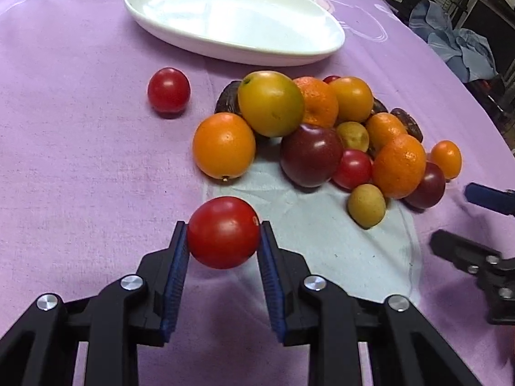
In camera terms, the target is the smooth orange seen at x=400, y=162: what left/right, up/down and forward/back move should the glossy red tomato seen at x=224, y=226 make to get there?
Right: 0.110 m, up: 0.024 m and forward: 0.045 m.
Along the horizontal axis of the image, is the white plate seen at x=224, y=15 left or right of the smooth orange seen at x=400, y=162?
Left.
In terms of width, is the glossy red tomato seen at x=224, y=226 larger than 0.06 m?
No.
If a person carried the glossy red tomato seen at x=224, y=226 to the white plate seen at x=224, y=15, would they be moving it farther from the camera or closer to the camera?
Farther.
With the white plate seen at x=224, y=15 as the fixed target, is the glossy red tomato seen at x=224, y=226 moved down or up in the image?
Up.
